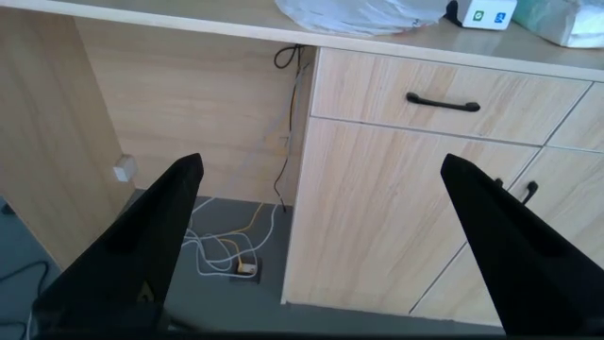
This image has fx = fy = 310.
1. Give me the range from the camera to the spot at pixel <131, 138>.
1193 mm
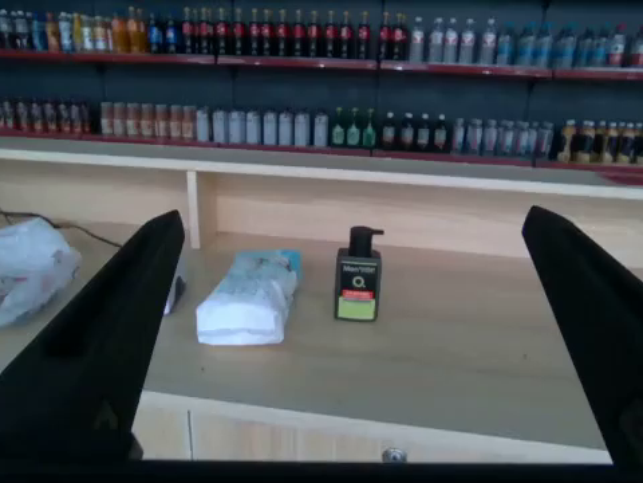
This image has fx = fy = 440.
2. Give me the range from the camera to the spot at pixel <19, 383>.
68 mm
